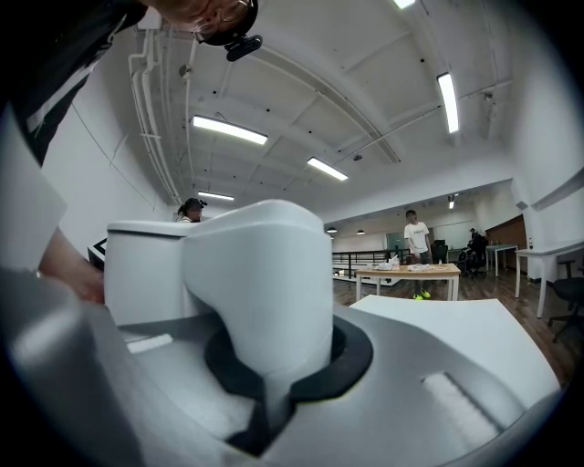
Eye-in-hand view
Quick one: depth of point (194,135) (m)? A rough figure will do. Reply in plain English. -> The camera is separated from point (194,135) by 2.4 meters.
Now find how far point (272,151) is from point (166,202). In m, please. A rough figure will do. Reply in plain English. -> The real-world distance between point (166,202) and point (272,151) is approximately 4.3 meters.
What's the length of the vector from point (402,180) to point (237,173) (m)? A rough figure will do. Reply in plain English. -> The straight-line distance between point (402,180) and point (237,173) is 4.9 meters.
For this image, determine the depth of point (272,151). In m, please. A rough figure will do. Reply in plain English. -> Measured from the camera, point (272,151) is 3.2 meters away.
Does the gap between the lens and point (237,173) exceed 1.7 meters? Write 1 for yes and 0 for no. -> 1
